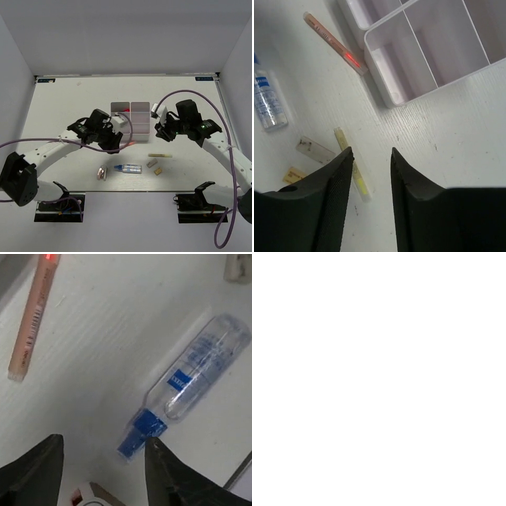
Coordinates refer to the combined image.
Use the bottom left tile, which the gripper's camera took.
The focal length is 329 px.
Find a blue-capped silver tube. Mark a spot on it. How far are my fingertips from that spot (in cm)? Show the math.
Where the fingertips would meet: pixel (102, 443), depth ≈ 14.9 cm
Blue-capped silver tube: pixel (192, 382), depth ≈ 23.1 cm
Ahead = object depth - fingertip depth = 23.1 - 14.9 = 8.2 cm
Right of the fingertips ≈ 6.0 cm
Down from the fingertips ≈ -3.3 cm
Distance = sqrt(ahead^2 + right^2 + down^2) = sqrt(8.2^2 + 6.0^2 + (-3.3)^2) = 10.7 cm
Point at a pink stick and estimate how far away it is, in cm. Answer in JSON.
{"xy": [33, 303], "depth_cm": 21.1}
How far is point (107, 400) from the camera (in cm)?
24.8
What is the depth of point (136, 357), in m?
0.25
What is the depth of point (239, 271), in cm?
24.1
